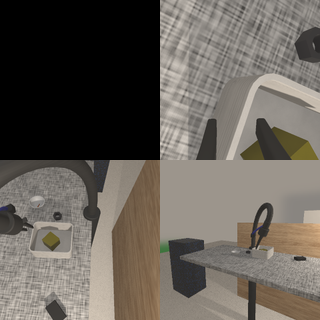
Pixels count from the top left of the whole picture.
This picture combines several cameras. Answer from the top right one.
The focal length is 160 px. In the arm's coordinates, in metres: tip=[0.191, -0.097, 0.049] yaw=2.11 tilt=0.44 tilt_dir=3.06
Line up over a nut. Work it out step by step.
Nut: at (319, 43)
Going straight down, the gripper lands at: (209, 108)
Gap right in the picture ~ 0.147 m
Gap up in the picture ~ 0.081 m
Picture right, in the arm's axes = (cos(yaw), sin(yaw)) = (cos(2.11), sin(2.11)) = (-0.513, 0.858)
Picture up, in the arm's axes = (-sin(yaw), cos(yaw)) = (-0.858, -0.513)
Move = gap right * picture right + gap up * picture up = 0.147 * (-0.513, 0.858) + 0.081 * (-0.858, -0.513) = (-0.145, 0.085) m
Target = tip + move = (0.191, -0.097) + (-0.145, 0.085) = (0.046, -0.012) m
Distance to move = sqrt((-0.145)**2 + 0.085**2) = 0.168 m
Already lined up (within 0.02 m)? 0.168 >= 0.02, so no
